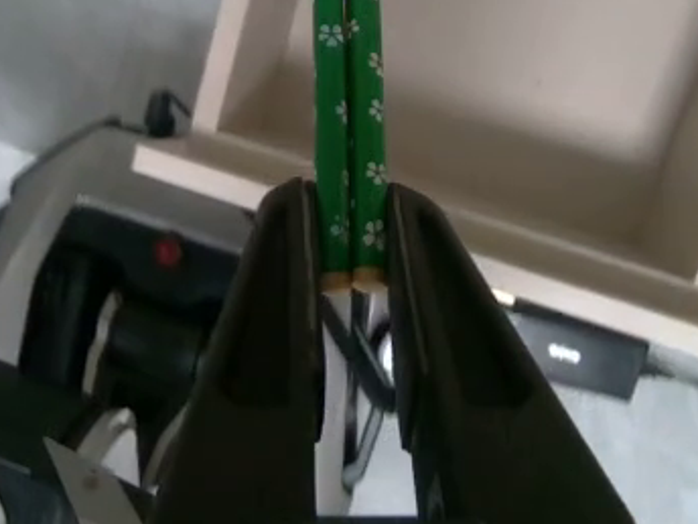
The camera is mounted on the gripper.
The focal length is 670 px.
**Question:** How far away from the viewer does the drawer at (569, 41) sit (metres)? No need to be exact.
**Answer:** Roughly 0.54 m.

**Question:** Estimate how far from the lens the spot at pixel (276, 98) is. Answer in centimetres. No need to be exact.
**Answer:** Looks like 56 cm.

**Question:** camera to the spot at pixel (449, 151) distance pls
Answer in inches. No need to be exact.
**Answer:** Looks like 22 in.

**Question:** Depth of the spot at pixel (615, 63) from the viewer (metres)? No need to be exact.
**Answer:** Roughly 0.53 m from the viewpoint.

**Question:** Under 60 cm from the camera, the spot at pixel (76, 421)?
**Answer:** yep

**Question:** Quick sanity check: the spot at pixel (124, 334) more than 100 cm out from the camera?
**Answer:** nope

